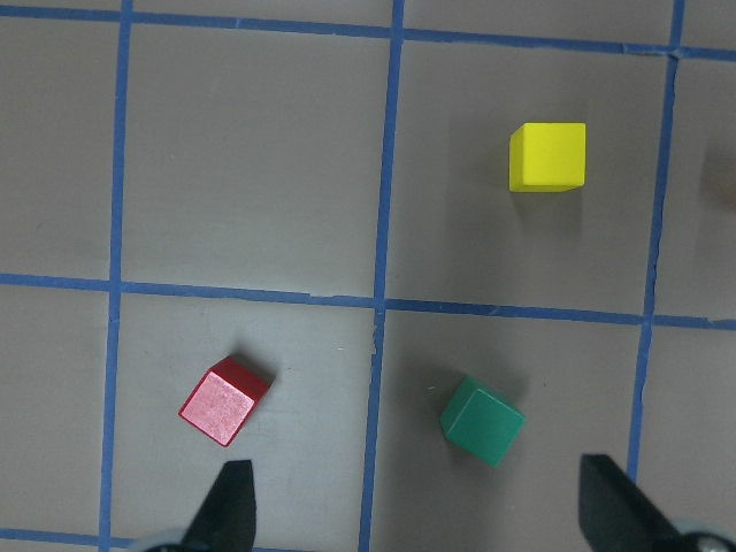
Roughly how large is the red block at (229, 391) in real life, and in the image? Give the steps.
Physical size ≈ 6.2 cm
Edge pixels: (202, 430), (245, 369)
Size in the image = √((245 - 202)² + (430 - 369)²) = 75 px
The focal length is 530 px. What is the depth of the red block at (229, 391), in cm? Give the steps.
Depth = focal length × physical size / size in the image = 530 × 6.2 / 75 = 43.8 cm
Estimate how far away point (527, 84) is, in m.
0.468
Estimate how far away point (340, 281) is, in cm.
47.9
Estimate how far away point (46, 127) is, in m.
0.472
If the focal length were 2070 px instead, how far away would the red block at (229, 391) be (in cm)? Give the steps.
Depth = focal length × physical size / size in the image = 2070 × 6.2 / 75 = 171.1 cm
